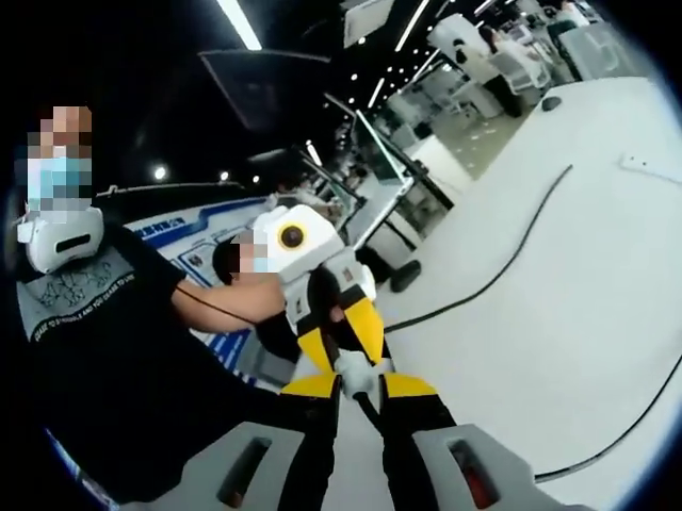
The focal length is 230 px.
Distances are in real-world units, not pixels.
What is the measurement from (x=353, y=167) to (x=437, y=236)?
14.242 feet

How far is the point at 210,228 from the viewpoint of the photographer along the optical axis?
6.747 ft

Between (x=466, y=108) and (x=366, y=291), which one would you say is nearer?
(x=366, y=291)

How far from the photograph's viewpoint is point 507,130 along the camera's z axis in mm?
2002

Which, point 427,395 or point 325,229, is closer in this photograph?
point 427,395

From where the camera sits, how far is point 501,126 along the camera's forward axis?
2.19 meters

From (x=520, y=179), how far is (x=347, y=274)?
49.7 cm

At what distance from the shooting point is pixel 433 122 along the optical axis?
4.28m

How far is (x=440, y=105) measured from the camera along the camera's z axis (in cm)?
373.2

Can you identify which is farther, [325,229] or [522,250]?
[522,250]

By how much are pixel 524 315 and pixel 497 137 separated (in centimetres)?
307.1

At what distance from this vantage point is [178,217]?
174.7 centimetres

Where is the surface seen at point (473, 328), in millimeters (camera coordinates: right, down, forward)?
(188, 98, 300)

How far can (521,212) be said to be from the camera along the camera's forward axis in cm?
34.6

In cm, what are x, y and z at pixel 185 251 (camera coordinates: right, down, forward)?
(-142.3, -11.1, 156.8)

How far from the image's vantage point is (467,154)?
2608mm

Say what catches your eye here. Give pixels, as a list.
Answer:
- short black cable (371, 410)

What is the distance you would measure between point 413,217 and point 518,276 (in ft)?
7.96
